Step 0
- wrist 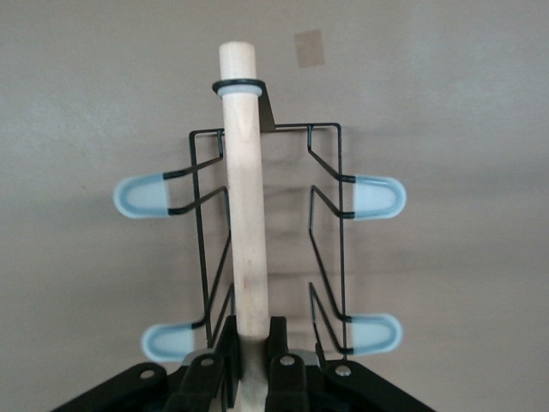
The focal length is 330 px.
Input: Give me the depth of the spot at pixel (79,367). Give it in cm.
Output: 35.9
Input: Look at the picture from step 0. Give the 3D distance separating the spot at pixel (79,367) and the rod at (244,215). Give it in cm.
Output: 34.6
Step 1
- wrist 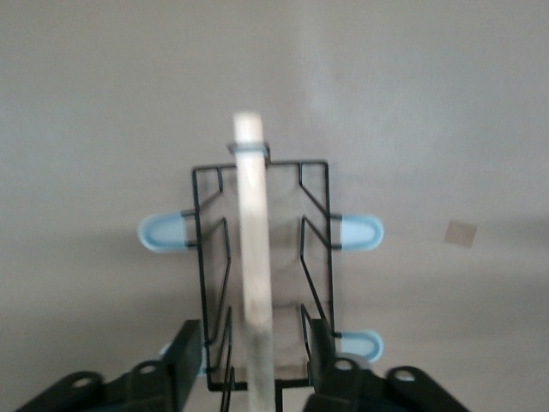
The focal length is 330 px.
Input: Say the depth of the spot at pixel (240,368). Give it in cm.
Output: 34.5
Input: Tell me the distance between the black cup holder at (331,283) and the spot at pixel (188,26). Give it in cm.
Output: 28.9
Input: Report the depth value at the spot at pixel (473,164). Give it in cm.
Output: 33.2
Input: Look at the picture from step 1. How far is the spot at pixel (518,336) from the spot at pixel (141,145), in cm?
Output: 43.4
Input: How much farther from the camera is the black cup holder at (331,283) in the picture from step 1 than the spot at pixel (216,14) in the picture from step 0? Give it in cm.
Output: 4.7
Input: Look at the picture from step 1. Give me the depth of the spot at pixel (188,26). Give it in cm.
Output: 31.7
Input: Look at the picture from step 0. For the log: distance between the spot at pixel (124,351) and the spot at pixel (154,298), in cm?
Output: 7.2
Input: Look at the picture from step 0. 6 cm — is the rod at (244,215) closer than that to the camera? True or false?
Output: false
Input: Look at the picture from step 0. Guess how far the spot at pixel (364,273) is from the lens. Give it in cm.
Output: 32.8
